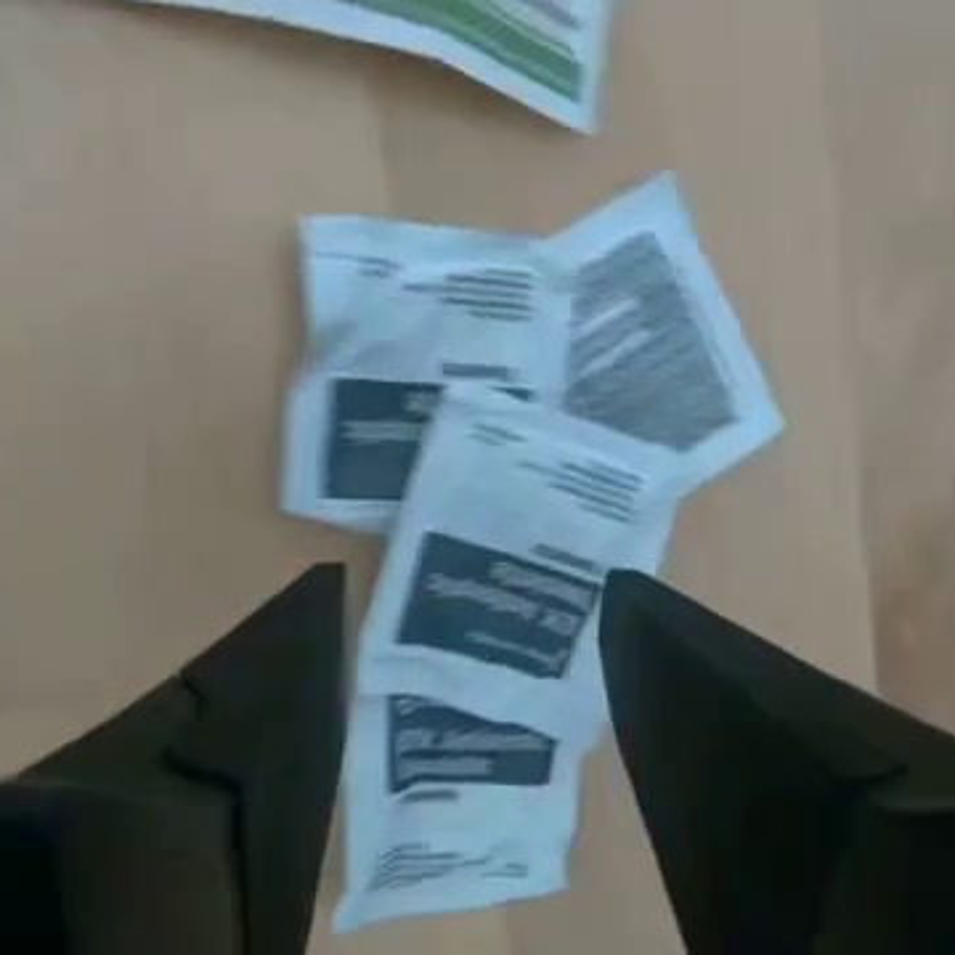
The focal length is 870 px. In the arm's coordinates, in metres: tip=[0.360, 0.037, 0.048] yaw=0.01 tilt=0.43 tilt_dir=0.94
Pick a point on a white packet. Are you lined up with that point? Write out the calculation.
White packet: pixel (539, 508)
Spot straight below the gripper: (399, 579)
Gap right in the image ≈ 0.026 m
Gap up in the image ≈ 0.012 m
Image right, in the arm's axes = (cos(yaw), sin(yaw)) = (cos(0.01), sin(0.01)) = (1.000, 0.010)
Image up, in the arm's axes = (-sin(yaw), cos(yaw)) = (-0.010, 1.000)
Move = gap right × image right + gap up × image up = 0.026 × (1.000, 0.010) + 0.012 × (-0.010, 1.000) = (0.026, 0.012) m
Target = tip + move = (0.360, 0.037) + (0.026, 0.012) = (0.386, 0.049) m
Distance to move = √(0.026² + 0.012²) = 0.029 m
Lined up (within 0.02 m)? 0.029 ≥ 0.02, so no
